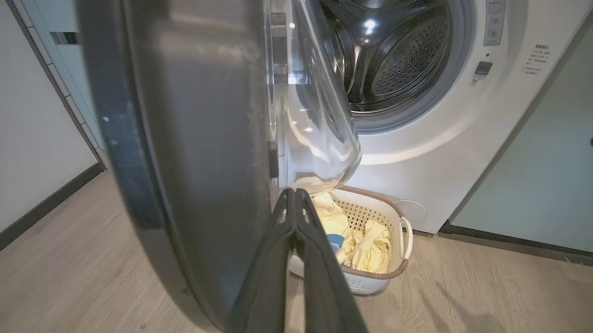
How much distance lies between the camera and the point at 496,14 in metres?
0.32

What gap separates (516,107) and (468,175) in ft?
0.55

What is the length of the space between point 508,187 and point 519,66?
0.28 m

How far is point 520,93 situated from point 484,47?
103 mm

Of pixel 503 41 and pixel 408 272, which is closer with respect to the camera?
pixel 503 41

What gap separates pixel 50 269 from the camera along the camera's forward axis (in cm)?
59.3

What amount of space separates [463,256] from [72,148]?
4.413 feet

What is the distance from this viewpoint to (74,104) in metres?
0.78

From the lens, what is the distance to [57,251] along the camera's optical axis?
2.089ft

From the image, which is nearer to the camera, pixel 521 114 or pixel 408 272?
pixel 521 114

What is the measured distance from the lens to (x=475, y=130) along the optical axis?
16.79 inches

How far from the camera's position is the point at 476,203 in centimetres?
53.5

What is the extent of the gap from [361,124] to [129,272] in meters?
0.71

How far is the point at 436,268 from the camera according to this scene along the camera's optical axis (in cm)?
59.3

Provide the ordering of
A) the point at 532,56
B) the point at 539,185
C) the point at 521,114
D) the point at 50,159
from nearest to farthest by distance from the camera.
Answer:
the point at 532,56, the point at 521,114, the point at 539,185, the point at 50,159

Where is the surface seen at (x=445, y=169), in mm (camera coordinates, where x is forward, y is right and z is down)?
(499, 337, 17)

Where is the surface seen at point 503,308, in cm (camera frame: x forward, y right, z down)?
(51.7, 50.8, 35.8)

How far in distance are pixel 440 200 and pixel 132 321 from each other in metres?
0.79

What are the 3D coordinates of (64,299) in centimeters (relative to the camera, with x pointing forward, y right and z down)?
(53.4, -58.1, 35.0)

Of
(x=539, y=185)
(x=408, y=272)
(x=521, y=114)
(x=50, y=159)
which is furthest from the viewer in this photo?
(x=50, y=159)

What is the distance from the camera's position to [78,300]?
0.53 m

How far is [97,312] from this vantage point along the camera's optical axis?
0.52m

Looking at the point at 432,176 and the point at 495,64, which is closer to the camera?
the point at 495,64
